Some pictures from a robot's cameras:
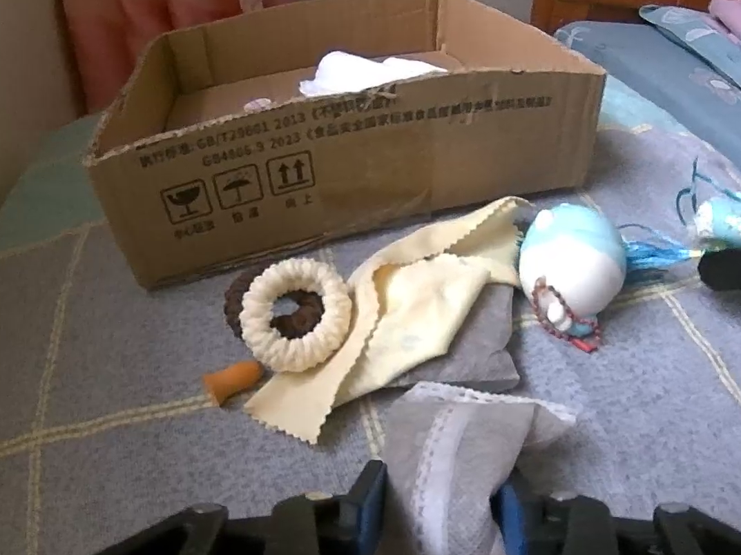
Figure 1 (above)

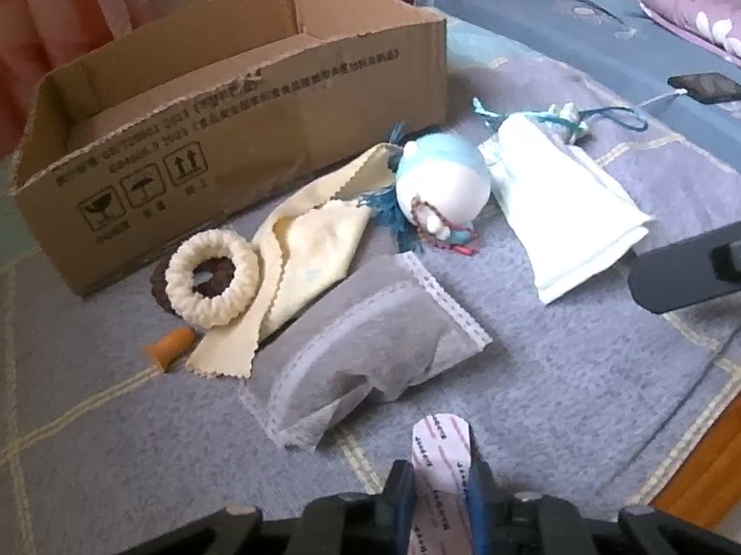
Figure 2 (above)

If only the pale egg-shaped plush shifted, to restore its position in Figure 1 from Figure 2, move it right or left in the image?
right
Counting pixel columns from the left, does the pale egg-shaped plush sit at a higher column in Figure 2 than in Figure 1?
no
